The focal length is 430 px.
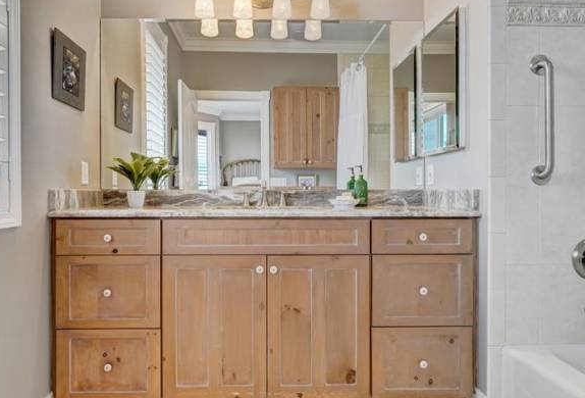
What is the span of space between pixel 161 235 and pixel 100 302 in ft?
1.25

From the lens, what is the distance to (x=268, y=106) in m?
2.43

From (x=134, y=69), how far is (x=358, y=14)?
1317 mm

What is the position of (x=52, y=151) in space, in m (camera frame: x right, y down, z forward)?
(-1.02, -0.20, 1.76)

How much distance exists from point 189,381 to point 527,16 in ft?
6.84

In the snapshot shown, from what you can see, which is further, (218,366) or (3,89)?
(218,366)

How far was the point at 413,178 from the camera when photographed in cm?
247

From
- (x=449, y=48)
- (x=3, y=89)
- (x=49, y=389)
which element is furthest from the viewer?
(x=449, y=48)

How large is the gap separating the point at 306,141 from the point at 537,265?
126 cm

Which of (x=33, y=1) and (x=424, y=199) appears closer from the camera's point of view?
(x=33, y=1)

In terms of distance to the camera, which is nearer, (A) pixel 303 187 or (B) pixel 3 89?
(B) pixel 3 89

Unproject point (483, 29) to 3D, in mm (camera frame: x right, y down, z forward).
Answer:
(805, -721, 1873)

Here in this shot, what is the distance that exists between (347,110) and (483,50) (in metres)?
0.78

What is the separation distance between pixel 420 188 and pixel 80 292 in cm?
183

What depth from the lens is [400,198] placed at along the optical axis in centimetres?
247

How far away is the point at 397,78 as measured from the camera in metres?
2.48

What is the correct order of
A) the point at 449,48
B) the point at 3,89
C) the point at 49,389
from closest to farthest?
the point at 3,89 → the point at 49,389 → the point at 449,48

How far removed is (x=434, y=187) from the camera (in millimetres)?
2343

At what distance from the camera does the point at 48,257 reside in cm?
173

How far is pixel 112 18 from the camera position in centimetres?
233

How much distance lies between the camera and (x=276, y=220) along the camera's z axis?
1839mm

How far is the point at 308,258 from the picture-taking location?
6.06ft

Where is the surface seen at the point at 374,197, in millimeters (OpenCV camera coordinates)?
(454, -10, 2448)
